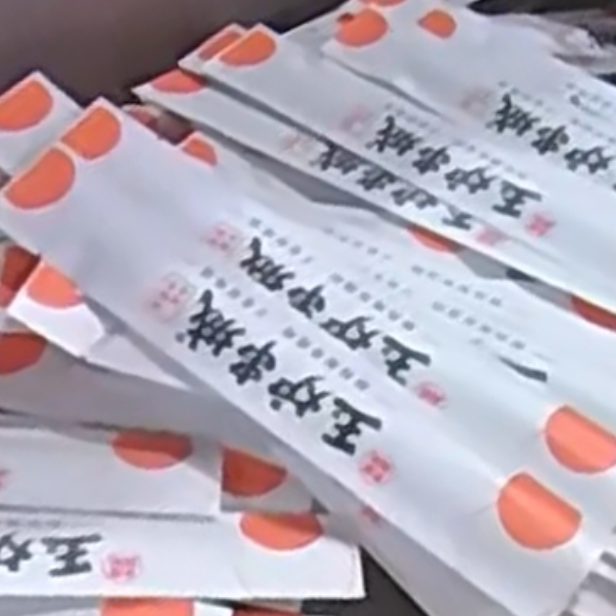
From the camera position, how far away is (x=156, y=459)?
532mm

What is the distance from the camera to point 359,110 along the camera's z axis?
25.20 inches

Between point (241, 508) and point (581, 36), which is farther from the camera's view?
point (581, 36)

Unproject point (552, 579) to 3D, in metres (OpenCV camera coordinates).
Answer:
(0.088, 0.097, 0.483)

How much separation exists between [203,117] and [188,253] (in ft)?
0.412

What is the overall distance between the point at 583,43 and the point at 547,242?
0.692ft

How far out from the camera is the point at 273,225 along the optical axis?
0.561m

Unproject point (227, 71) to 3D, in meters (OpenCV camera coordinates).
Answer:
(-0.040, -0.119, 0.670)

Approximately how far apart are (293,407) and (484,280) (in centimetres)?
10.7

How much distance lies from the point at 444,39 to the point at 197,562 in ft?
1.056

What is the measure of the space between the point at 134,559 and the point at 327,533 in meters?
0.073

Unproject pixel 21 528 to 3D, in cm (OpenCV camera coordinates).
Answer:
(-10.1, 7.7, 49.5)

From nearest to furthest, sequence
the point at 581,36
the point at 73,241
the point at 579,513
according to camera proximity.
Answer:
the point at 579,513
the point at 73,241
the point at 581,36

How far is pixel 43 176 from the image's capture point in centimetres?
57.0

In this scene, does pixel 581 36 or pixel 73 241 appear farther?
pixel 581 36

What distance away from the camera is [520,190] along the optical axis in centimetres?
60.1

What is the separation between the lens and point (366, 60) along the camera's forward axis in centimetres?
67.4

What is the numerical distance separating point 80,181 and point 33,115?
0.044m

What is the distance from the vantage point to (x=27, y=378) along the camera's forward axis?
1.870 feet

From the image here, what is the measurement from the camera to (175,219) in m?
0.554

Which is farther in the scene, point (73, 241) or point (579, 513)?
point (73, 241)

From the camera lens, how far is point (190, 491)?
20.44 inches

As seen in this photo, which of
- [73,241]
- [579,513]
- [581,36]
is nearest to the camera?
[579,513]
